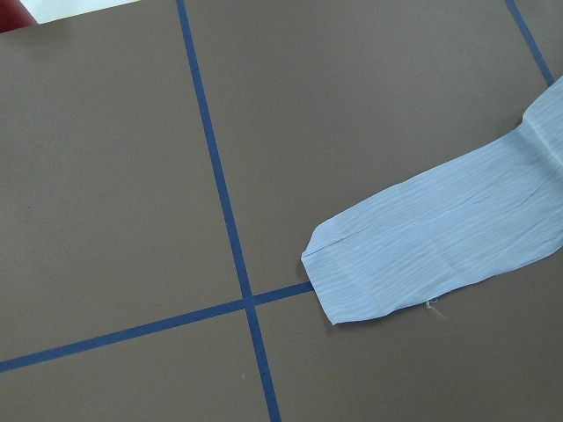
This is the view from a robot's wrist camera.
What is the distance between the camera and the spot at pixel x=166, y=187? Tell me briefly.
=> Around 445 mm.
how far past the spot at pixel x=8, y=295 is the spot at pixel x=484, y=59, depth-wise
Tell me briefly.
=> 70 mm behind.
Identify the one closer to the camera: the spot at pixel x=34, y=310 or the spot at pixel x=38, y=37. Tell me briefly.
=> That's the spot at pixel x=34, y=310.
